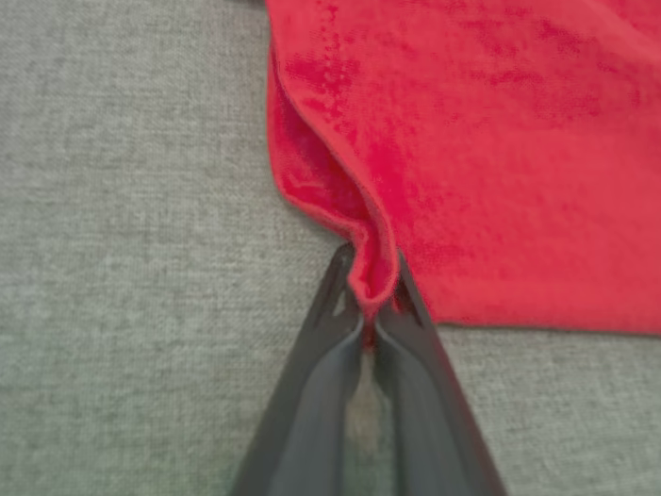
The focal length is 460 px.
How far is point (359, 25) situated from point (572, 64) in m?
0.054

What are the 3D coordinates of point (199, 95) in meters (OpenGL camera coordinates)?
(-0.030, 0.035, -0.107)

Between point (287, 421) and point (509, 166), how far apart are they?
7.6cm

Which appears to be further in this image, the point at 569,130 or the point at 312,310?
the point at 569,130

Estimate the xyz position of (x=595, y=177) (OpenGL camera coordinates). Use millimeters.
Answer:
(63, 17, -106)

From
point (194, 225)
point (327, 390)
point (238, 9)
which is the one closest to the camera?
point (327, 390)

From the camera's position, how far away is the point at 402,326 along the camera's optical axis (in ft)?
0.264

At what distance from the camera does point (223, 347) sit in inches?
3.43

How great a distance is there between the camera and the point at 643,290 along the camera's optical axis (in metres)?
0.098

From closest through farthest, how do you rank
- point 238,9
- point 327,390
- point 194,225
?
point 327,390 → point 194,225 → point 238,9

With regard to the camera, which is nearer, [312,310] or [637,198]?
[312,310]

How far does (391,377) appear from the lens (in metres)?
0.075

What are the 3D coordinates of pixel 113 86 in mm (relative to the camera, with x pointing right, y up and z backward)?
(-50, 37, -106)

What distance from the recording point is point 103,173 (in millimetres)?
97

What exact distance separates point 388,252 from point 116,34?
0.086m

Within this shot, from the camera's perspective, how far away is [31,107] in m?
0.102

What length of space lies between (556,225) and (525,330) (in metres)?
0.025

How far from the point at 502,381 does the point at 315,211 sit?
5.1cm

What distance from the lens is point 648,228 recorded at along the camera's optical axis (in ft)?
0.339

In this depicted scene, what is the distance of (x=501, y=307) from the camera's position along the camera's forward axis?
0.094 metres

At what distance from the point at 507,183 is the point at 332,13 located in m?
0.058

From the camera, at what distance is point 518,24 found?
111mm

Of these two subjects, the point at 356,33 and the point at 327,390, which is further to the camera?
the point at 356,33
